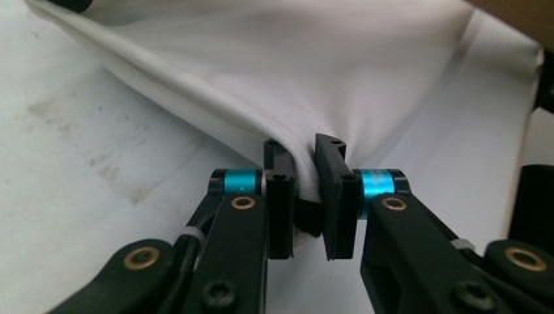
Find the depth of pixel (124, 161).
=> The depth of pixel (124, 161) is 5.0 in.
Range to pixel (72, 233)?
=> Measured from the camera, pixel (72, 233) is 4.2 in away.
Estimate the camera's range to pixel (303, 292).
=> Along the camera's viewing axis, pixel (303, 292) is 4.3 in out.
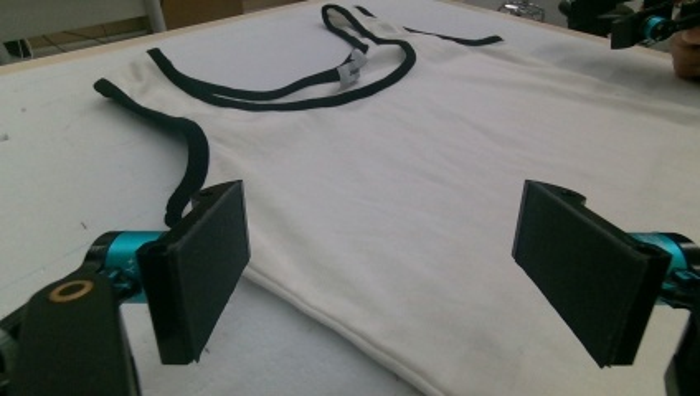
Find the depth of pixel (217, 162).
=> The depth of pixel (217, 162) is 7.9 in.
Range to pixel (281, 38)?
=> Measured from the camera, pixel (281, 38) is 14.1 in away.
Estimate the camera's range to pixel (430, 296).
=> Along the camera's viewing axis, pixel (430, 296) is 5.7 in out.
